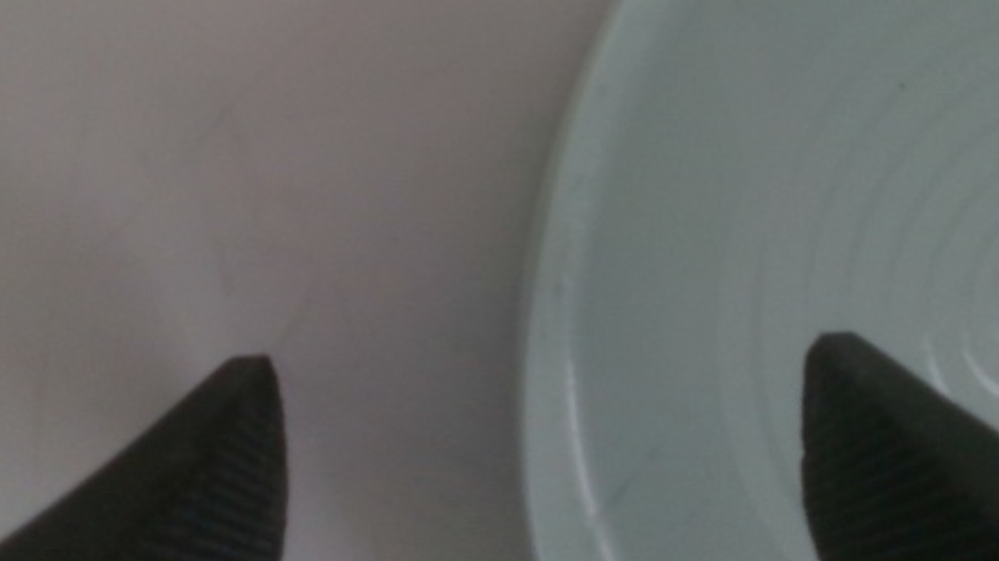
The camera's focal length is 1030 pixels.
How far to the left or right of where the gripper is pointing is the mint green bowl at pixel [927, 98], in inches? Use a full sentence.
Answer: For the fingers to line up with the mint green bowl at pixel [927, 98], the hand should shift 2.3in right.
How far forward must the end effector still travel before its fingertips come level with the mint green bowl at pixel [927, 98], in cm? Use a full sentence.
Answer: Along the tool axis, the mint green bowl at pixel [927, 98] sits beyond the tool tip by 5.1cm.
